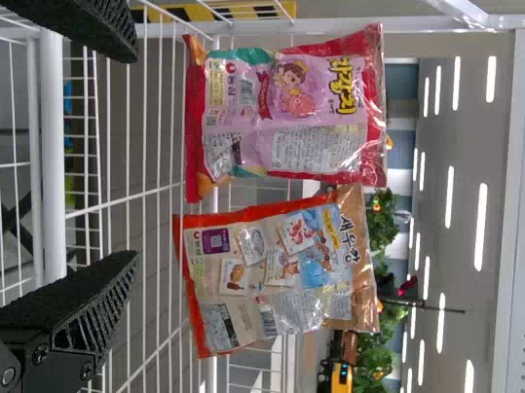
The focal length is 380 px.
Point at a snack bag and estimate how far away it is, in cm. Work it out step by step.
Location: (277, 268)
Opposite edges: (186, 285), (370, 256)
Size in pixels = sqrt((370 - 186)^2 + (285 - 256)^2) = 186 px
Physical size: about 20.4 cm
Distance = focal length * physical size / size in pixels = 380 * 20.4 / 186 = 41.7 cm
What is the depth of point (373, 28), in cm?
41.4
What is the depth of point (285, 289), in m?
0.41
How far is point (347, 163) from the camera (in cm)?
41.4
